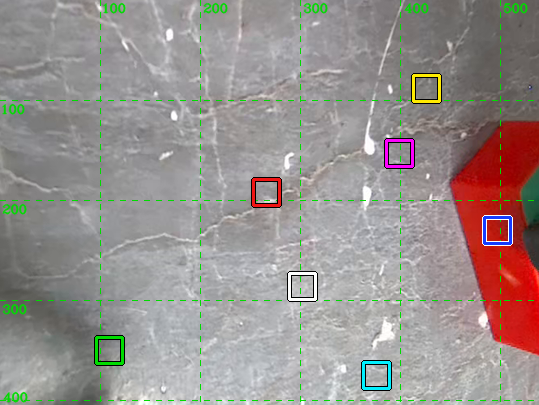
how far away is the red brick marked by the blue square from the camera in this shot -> 17.9 cm, roughly.
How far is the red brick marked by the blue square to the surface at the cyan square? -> Looks like 5.4 cm.
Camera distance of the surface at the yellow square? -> 16.5 cm from the camera.
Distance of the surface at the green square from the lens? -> About 10.4 cm from the camera.
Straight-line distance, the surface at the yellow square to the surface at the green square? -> I'd say 11.1 cm.
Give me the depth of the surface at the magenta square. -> The camera is 16.1 cm from the surface at the magenta square.
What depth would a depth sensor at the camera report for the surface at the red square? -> 12.9 cm.
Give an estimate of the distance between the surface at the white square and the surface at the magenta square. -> I get 4.6 cm.
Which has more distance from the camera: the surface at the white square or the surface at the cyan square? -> The surface at the cyan square is the more distant one.
